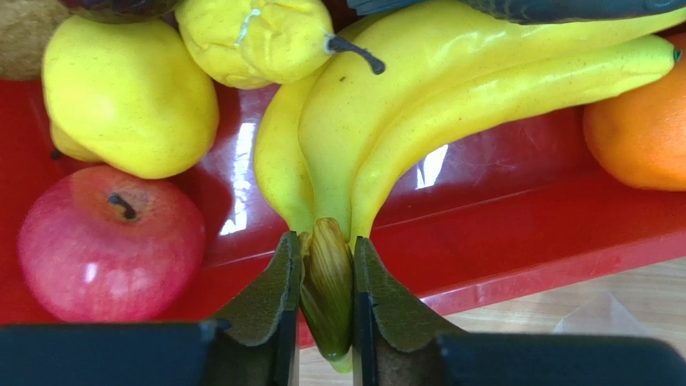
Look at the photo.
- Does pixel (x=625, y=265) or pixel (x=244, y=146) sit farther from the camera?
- pixel (x=244, y=146)
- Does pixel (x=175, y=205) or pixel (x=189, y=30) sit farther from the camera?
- pixel (x=175, y=205)
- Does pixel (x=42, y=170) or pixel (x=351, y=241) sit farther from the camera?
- pixel (x=42, y=170)
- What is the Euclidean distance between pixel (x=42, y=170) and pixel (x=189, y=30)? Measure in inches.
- 5.0 inches
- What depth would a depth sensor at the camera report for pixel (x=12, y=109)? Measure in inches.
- 7.9 inches
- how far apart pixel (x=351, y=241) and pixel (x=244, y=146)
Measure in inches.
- 4.4 inches
